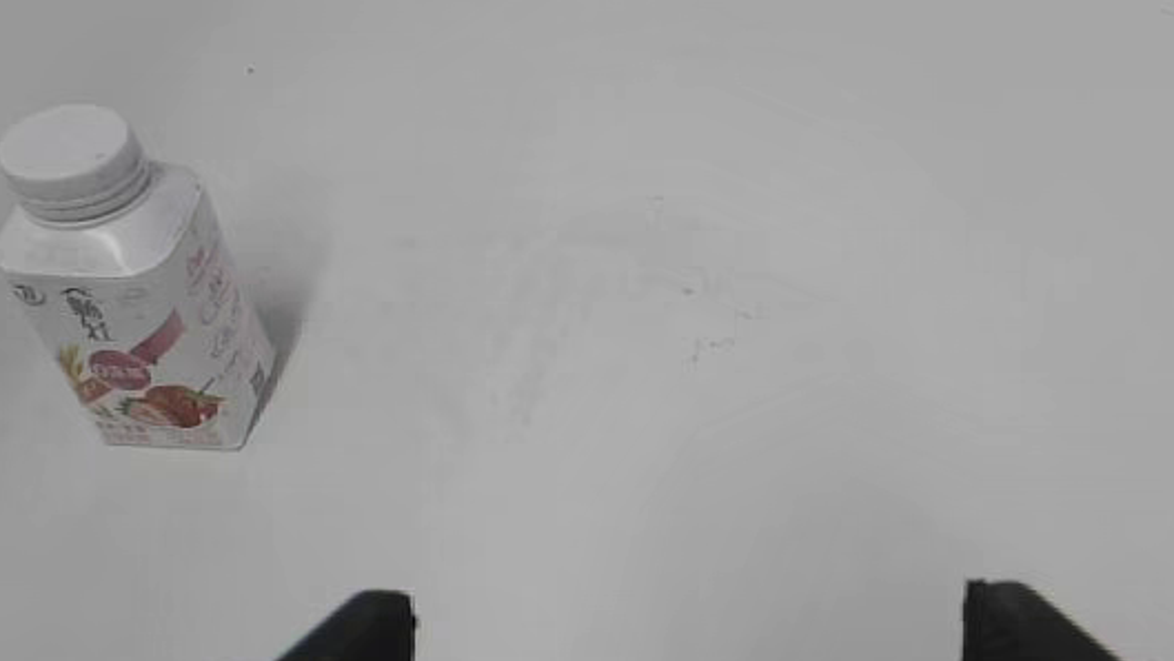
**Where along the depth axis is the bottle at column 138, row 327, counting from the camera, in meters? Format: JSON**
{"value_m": 0.362}

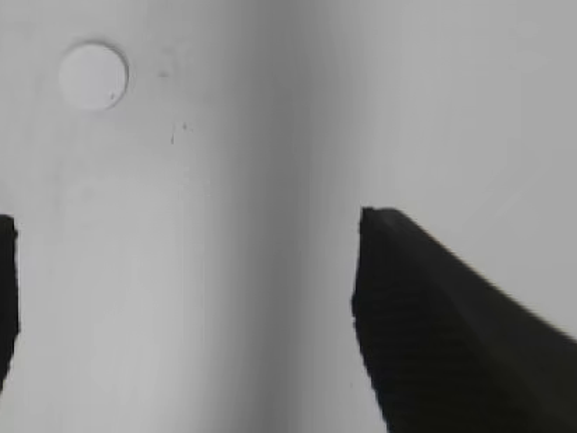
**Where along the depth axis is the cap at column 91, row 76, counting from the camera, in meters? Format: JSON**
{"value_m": 0.389}

